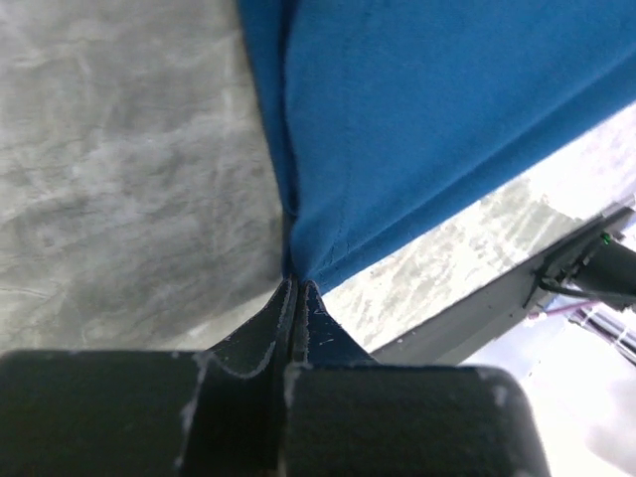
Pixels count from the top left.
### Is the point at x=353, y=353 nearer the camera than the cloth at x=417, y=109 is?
yes

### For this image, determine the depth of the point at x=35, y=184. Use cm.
8.5 centimeters

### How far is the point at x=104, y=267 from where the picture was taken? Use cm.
10.6 centimeters

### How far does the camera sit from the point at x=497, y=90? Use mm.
159 millimeters

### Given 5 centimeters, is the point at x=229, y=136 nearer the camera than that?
no

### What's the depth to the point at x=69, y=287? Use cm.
10.3 centimeters

